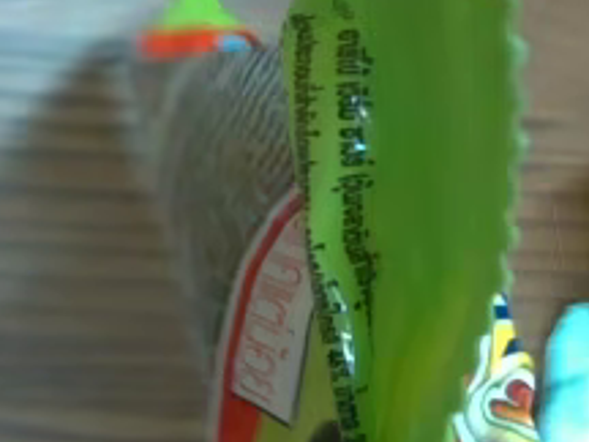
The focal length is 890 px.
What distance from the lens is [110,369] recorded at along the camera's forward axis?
0.27 m

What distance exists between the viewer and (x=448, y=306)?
7.7cm

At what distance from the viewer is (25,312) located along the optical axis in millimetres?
263

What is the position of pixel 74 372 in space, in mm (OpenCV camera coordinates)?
(-63, 44, 270)

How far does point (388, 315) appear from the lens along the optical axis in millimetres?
81

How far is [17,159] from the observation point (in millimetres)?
260

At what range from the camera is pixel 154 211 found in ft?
0.91

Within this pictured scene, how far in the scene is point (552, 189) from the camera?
1.096 feet

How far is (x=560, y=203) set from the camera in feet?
1.10

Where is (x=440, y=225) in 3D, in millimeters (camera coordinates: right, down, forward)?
(13, 0, 78)

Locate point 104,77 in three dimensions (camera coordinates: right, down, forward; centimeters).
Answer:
(-5.6, -4.3, 26.8)

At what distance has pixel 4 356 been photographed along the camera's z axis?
0.859ft
